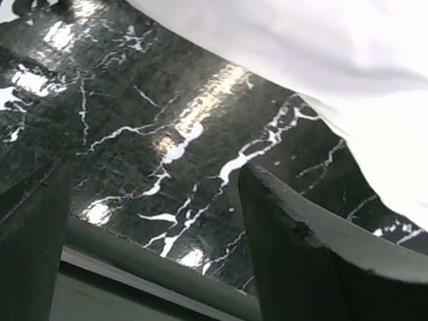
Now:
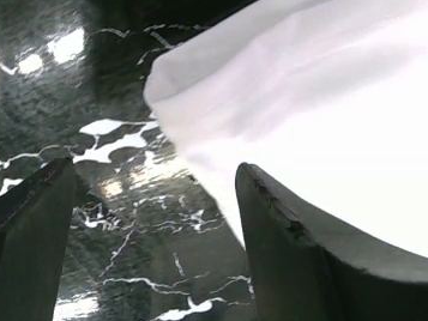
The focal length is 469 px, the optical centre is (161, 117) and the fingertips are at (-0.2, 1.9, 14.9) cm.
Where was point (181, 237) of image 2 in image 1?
[130, 65]
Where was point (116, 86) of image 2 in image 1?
out of view
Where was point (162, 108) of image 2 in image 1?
out of view
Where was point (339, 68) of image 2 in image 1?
out of view
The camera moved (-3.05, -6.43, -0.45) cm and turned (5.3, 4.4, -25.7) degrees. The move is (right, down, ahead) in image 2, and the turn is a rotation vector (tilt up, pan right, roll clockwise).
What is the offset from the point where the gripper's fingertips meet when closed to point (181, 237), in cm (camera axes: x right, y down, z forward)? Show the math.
In image 1: (130, 65)
Lens distortion: small
Corrected for the turn = (130, 65) rotated by (-5.3, -4.4, 25.7) degrees = (111, 91)
Shift in y = 91 - 237 = -146 px
Pixels from centre = 91 - 117 = -26 px
Depth = (focal length · move down - pixels from centre · move ahead) / shift = (469 · (-6.43) - (-26) · (-0.45)) / (-146) = (-3015.67 - 11.7) / (-146) = -3027.37 / (-146) = 20.7 cm
Right of the camera = (x - centre x) · depth / focal length = (181 - 161) · 20.7 / 469 = 0.9 cm
Down from the camera = (y - centre y) · depth / focal length = (237 - 117) · 20.7 / 469 = 5.3 cm
Offset = (right, down, depth) - fingertips = (0.9, 5.3, 20.7) - (-0.2, 1.9, 14.9) = (1.1, 3.4, 5.8) cm
Is that point where the fingertips would close? no
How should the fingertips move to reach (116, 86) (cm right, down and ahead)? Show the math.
In image 1: out of view, so can't triangulate
Depth by eye ≈ 16.9 cm
Right of the camera = (x - centre x) · depth / focal length = (116 - 161) · 16.9 / 469 = -1.6 cm
Down from the camera = (y - centre y) · depth / focal length = (86 - 117) · 16.9 / 469 = -1.1 cm
Offset = (right, down, depth) - fingertips = (-1.6, -1.1, 16.9) - (-0.2, 1.9, 14.9) = (-1.4, -3.0, 2.0) cm
Is that point where the fingertips would close? no
